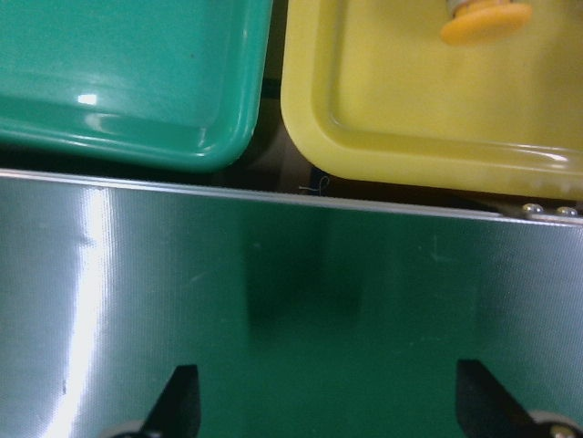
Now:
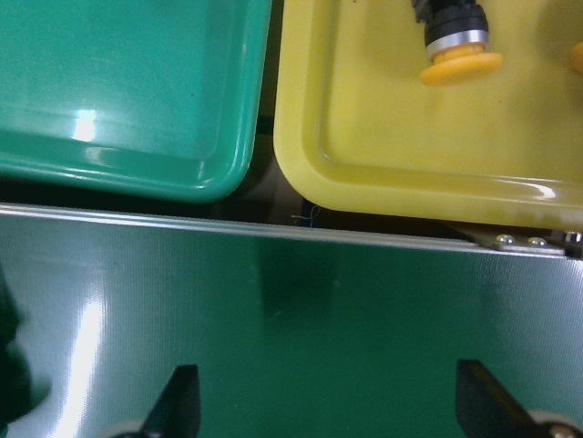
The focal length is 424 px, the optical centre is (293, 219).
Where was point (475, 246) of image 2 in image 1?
[498, 217]
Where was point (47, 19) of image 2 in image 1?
out of view
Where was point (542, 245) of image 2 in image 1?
[573, 214]
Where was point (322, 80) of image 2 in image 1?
[333, 39]
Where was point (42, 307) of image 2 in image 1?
[36, 279]
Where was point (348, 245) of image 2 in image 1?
[360, 214]
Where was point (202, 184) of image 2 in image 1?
[202, 152]
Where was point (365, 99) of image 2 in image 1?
[379, 60]
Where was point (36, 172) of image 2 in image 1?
[28, 138]
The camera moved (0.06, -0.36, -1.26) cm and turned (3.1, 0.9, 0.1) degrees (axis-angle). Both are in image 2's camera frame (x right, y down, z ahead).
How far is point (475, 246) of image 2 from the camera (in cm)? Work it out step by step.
In image 1: (498, 217)
Lens distortion: small
Without the rotation = (498, 217) rotated by (-3.1, -0.9, -0.1) degrees = (490, 240)
Parallax in x = 490 - 475 = 15 px
Pixels from centre = 490 - 293 = 197 px
Depth = (focal length * move right - pixels from centre * move ahead) / parallax = (424 * 0.06 - 197 * (-1.26)) / 15 = (25.44 - (-248.22)) / 15 = 273.66 / 15 = 18.2 cm
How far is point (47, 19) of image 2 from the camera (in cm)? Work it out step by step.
In image 1: out of view, so can't triangulate
Depth by eye ~ 22.2 cm
